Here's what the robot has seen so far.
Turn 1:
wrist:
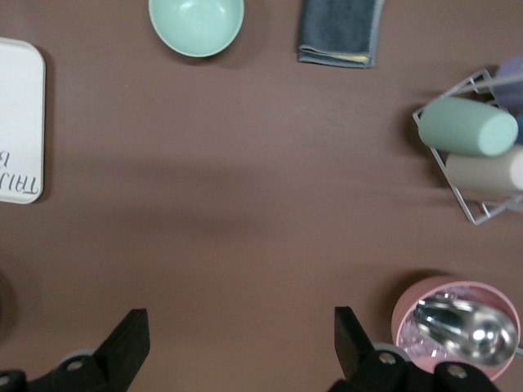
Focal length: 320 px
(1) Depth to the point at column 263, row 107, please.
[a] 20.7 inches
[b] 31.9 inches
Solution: a
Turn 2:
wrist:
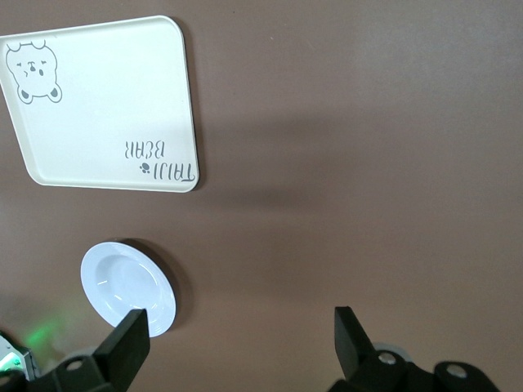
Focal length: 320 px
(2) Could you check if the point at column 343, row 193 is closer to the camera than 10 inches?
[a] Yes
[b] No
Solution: b
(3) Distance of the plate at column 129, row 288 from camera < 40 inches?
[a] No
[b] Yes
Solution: b
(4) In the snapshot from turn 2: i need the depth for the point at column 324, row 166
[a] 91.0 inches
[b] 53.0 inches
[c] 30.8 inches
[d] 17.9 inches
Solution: d
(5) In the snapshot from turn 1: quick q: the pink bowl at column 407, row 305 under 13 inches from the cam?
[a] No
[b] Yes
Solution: a
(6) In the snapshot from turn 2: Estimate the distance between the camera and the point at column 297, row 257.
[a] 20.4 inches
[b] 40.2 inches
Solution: a
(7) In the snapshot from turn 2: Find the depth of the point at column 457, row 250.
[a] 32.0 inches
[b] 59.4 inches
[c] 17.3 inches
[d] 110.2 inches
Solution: c
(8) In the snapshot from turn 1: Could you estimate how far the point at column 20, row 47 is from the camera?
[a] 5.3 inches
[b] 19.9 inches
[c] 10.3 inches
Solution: b
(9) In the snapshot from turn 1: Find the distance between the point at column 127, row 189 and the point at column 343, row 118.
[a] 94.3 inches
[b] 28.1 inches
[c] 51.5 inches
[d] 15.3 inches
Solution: d
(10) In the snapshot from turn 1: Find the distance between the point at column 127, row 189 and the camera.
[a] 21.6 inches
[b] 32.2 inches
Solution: a
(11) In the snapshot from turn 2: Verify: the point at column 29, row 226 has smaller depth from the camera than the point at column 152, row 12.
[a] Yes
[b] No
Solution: b
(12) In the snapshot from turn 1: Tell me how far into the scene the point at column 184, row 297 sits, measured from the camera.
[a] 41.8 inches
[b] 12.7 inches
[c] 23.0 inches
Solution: c
